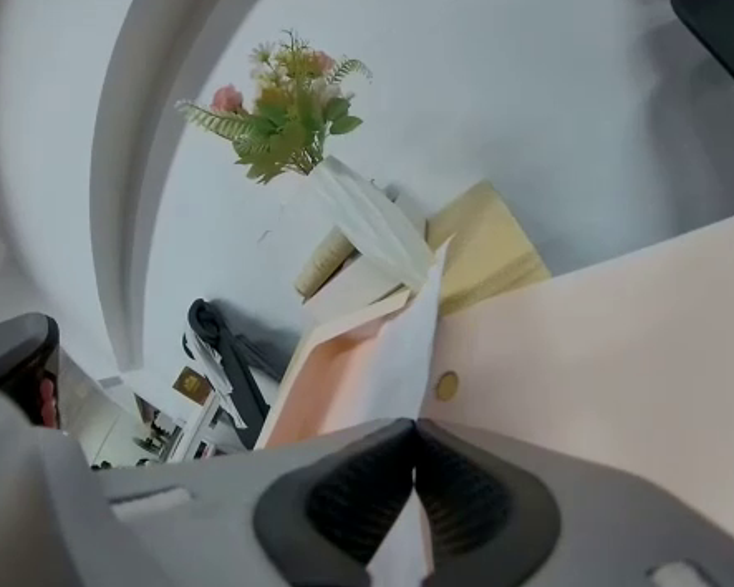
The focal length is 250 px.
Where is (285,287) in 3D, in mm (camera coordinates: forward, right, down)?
(815, -264, -19)

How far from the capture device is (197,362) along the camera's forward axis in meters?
0.941

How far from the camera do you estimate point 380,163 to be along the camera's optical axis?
500 millimetres

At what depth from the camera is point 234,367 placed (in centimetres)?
81.5

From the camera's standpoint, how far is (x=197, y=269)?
34.90 inches

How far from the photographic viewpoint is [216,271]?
2.828ft

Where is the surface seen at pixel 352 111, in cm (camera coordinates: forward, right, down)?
(44.5, -4.2, -36.2)

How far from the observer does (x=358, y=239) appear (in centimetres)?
31.0

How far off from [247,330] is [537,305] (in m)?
1.095

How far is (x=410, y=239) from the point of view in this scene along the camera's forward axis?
0.311 meters

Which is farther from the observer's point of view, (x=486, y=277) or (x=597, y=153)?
(x=597, y=153)

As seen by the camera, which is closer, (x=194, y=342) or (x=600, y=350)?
(x=600, y=350)

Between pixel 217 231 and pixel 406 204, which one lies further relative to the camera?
pixel 217 231

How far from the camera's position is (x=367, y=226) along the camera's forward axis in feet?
0.966

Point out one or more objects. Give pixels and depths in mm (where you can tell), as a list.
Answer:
- paper [403, 337]
- pink folder [630, 352]: 102 mm

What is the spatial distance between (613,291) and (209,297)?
1182mm

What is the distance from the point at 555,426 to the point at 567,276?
5.01 inches

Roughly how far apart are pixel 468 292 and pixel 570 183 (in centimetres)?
41.1
